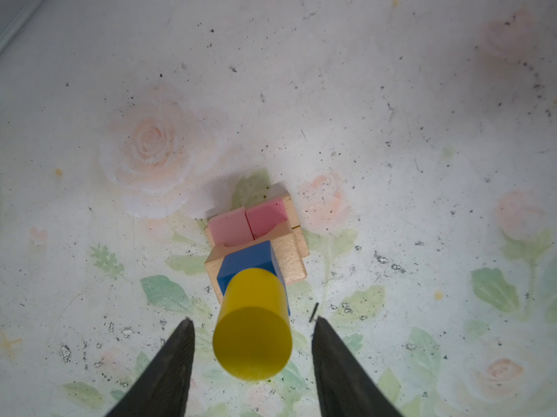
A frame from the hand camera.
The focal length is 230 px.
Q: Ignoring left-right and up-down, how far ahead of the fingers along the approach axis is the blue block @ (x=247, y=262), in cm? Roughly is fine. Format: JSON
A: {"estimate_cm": 3}
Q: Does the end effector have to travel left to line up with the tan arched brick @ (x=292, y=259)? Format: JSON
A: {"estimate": false}
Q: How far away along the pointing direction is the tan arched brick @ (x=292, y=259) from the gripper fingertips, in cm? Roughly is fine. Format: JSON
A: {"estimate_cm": 5}
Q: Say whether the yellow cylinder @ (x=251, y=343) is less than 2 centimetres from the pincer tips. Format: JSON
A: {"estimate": true}
